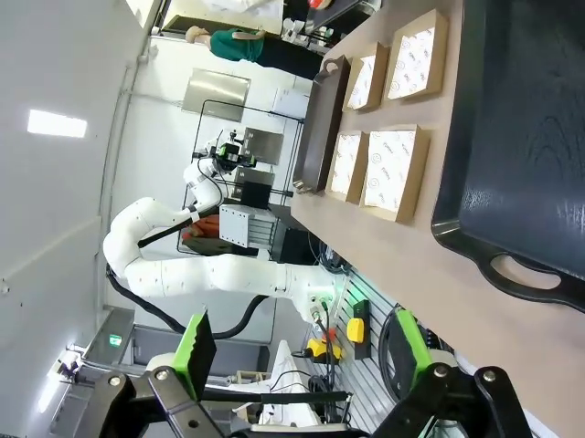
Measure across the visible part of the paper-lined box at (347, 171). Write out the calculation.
True span ≈ 14.8 cm
Edge pixels: (341, 200), (357, 132)
Span in the image = √((357 - 341)² + (200 - 132)²) = 70 px
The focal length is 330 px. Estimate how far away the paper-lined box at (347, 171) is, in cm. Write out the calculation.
Depth = focal length × true span / span in the image = 330 × 14.8 / 70 = 69.8 cm
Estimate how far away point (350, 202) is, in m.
0.651
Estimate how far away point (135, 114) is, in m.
3.989
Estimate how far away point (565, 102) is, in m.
0.216
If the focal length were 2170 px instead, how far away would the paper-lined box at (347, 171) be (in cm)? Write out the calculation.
Depth = focal length × true span / span in the image = 2170 × 14.8 / 70 = 458.8 cm
